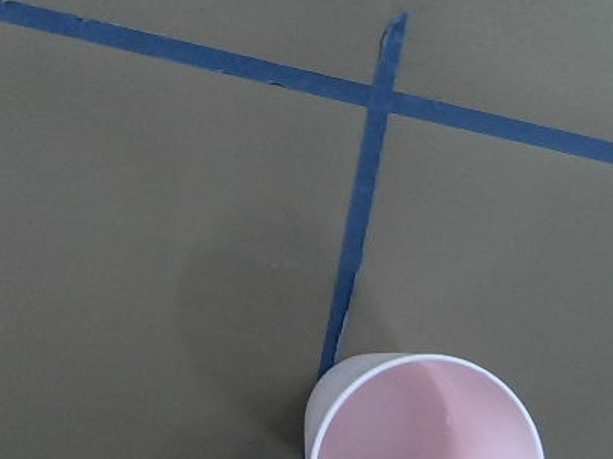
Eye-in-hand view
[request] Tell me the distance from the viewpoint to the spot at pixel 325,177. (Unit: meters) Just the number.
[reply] 0.311
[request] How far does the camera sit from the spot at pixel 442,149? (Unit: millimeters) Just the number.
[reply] 319
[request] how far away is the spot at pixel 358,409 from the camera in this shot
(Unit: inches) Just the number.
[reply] 12.0
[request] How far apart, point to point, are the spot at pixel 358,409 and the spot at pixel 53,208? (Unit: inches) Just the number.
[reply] 6.1
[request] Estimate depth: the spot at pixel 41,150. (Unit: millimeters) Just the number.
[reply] 295
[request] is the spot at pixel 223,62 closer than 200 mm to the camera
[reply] no
